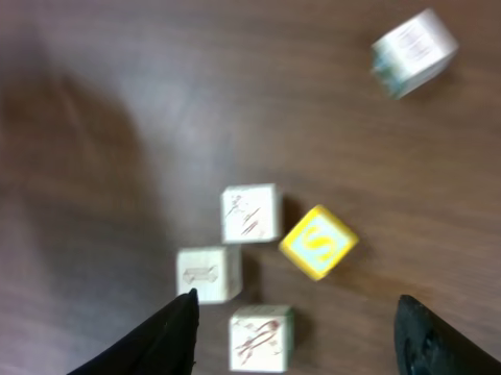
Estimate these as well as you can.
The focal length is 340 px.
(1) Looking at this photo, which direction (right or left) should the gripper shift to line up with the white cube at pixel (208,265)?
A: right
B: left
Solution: B
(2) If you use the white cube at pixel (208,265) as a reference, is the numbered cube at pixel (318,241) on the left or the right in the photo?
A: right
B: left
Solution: A
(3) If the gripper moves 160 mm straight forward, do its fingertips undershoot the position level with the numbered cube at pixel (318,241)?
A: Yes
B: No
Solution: B
